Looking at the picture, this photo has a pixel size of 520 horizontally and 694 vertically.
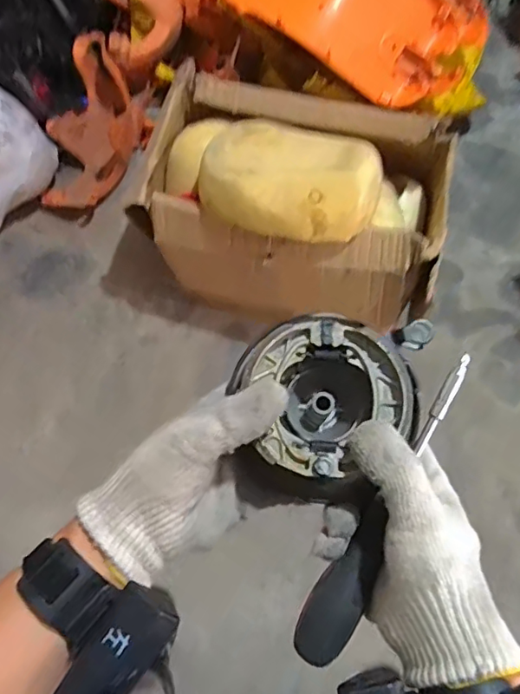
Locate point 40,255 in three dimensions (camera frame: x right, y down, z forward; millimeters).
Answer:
(-643, -268, 1582)

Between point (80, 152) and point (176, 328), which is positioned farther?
point (80, 152)

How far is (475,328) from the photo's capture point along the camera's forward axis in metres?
1.400

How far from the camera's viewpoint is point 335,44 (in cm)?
131.0

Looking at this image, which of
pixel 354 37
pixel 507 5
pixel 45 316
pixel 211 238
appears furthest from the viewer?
pixel 507 5

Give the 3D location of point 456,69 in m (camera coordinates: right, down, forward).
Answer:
(0.503, -0.710, 1.384)

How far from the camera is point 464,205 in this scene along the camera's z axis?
59.82 inches

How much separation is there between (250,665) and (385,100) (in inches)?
53.20

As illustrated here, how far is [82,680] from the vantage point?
28.4cm

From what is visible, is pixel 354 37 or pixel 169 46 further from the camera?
pixel 169 46

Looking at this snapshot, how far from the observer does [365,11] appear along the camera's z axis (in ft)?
4.200

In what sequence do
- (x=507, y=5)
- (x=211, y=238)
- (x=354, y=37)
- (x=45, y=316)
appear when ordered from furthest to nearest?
(x=507, y=5), (x=45, y=316), (x=354, y=37), (x=211, y=238)

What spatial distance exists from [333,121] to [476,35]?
19.71 inches

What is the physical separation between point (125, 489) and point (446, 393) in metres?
0.217

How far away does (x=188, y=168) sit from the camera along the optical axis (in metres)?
1.295

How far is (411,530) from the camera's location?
301 millimetres

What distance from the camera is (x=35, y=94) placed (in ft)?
5.606

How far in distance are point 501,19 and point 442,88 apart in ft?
2.426

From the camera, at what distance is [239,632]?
4.098ft

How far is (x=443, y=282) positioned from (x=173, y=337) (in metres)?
0.768

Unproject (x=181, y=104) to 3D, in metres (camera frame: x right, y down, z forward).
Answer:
(-0.182, -0.562, 1.254)

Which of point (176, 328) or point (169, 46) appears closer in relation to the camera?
point (176, 328)

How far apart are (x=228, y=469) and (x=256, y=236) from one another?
2.727ft
